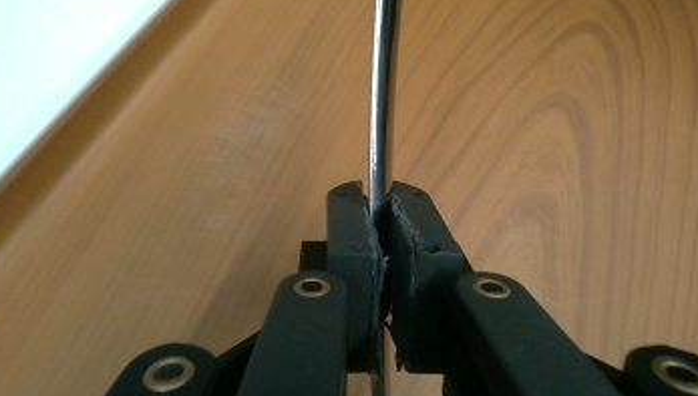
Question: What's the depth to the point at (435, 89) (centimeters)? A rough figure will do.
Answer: Approximately 16 centimetres.

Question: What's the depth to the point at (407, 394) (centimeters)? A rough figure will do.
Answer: Approximately 11 centimetres.

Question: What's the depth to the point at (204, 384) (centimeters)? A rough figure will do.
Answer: Approximately 5 centimetres.

